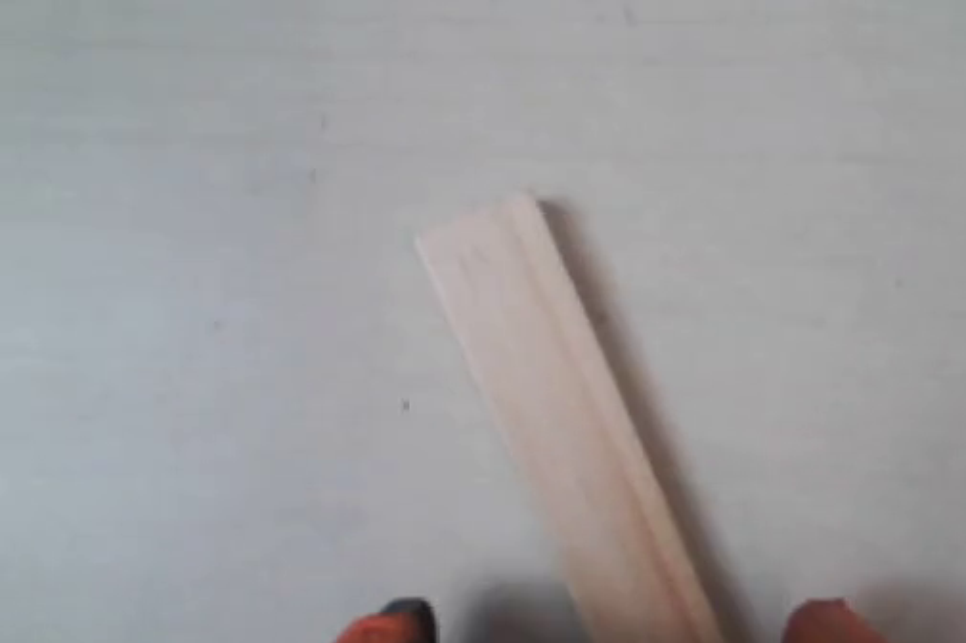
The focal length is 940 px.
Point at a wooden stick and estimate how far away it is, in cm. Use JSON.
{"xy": [494, 266], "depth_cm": 13.1}
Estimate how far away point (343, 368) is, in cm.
13.1
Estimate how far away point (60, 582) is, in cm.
12.8
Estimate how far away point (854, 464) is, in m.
0.14
